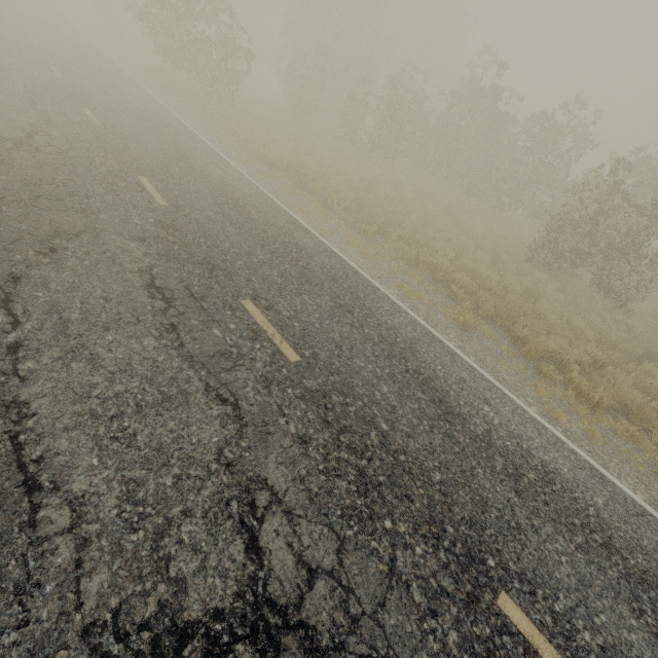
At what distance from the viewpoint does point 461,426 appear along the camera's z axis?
16.5 ft

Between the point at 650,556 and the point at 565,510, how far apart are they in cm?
121

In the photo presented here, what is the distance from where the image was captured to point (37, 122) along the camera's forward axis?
27.0ft

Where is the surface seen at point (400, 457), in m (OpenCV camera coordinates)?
(0.91, 1.63, 4.18)

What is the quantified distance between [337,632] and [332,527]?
77cm

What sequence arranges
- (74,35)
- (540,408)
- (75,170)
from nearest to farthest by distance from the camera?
(540,408)
(75,170)
(74,35)

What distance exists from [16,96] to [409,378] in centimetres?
1293

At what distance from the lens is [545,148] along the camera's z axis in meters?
20.3

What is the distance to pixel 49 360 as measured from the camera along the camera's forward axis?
12.0 feet

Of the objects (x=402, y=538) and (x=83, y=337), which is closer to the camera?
(x=402, y=538)

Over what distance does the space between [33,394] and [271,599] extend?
304cm

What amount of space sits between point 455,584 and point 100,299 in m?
5.45

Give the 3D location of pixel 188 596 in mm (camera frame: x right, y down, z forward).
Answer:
(-1092, 2084, 2561)

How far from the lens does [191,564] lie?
8.89 feet

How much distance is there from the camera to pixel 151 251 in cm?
574

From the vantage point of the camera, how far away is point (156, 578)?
259 centimetres

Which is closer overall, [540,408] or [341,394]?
[341,394]

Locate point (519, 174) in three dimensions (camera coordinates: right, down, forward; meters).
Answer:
(11.92, -9.67, 20.56)

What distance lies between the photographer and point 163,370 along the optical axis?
401cm

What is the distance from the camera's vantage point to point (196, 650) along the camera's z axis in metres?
2.36

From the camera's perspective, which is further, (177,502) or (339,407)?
(339,407)

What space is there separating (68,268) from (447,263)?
876cm

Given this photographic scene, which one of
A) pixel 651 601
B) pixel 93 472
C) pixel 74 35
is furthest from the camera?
pixel 74 35
